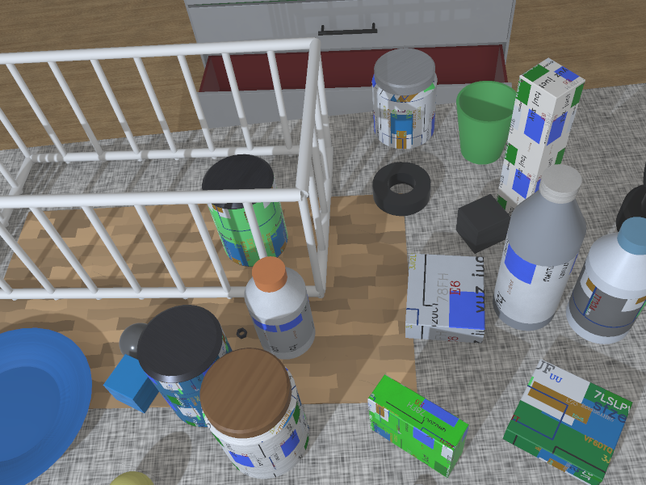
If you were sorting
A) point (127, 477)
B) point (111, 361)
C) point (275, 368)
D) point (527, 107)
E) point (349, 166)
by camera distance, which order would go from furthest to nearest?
1. point (349, 166)
2. point (111, 361)
3. point (527, 107)
4. point (127, 477)
5. point (275, 368)

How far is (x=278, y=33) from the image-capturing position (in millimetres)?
1724

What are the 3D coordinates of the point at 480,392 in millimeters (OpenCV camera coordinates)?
(149, 142, 604)

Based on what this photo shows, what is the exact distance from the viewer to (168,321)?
55.3cm

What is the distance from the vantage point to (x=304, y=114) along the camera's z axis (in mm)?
603

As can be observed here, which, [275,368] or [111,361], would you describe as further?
[111,361]

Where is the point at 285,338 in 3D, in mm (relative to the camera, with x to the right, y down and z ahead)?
(-36, 91, 607)

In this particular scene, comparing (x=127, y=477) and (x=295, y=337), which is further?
(x=295, y=337)

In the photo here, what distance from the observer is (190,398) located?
550 mm

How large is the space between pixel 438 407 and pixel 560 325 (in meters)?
0.189

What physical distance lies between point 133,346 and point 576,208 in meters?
0.427

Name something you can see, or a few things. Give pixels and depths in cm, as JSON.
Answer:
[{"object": "block", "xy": [482, 223], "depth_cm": 67.0}]

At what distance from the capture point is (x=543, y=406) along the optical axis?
564 mm

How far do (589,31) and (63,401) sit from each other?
213.1cm

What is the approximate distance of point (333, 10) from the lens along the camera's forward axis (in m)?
1.656

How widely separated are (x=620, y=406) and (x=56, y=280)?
598 mm

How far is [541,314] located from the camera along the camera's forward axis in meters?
0.612

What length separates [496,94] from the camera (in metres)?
0.750
